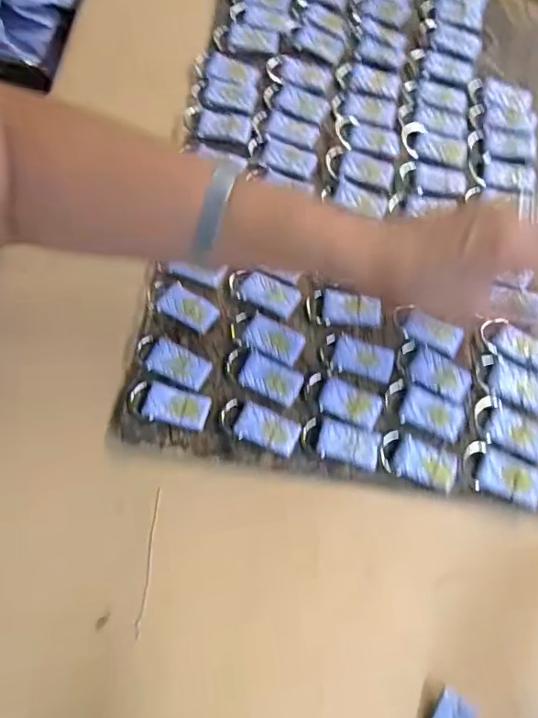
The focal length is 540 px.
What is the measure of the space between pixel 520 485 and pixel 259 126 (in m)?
0.309

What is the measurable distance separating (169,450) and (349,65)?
0.325 metres

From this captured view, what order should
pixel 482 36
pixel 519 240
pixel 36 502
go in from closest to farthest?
pixel 519 240 < pixel 36 502 < pixel 482 36

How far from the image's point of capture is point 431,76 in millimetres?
415

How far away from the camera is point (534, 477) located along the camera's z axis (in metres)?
0.306

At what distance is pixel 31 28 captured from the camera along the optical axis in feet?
1.625

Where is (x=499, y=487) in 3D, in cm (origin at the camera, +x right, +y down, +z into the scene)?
(13.7, 7.6, 30.5)

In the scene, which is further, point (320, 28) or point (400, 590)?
point (320, 28)

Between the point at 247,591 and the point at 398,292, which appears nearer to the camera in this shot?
the point at 398,292

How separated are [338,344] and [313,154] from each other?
0.147 metres

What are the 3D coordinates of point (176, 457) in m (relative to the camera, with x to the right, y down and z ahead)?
(-0.053, 0.059, 0.327)

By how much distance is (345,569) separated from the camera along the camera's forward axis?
300mm

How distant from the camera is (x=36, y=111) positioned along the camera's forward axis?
0.256 metres

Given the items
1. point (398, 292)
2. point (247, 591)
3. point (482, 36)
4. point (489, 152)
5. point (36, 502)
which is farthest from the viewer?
point (482, 36)

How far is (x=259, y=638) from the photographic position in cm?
29.4

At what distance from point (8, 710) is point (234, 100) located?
0.415 metres

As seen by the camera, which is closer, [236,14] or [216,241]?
[216,241]

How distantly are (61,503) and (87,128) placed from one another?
0.213 metres

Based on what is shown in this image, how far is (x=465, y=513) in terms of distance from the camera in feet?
0.999

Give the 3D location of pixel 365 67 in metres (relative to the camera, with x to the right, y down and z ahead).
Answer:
(0.077, -0.226, 0.423)

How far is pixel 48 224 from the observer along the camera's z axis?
0.284m

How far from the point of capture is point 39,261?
388 mm

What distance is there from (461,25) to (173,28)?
0.247 m
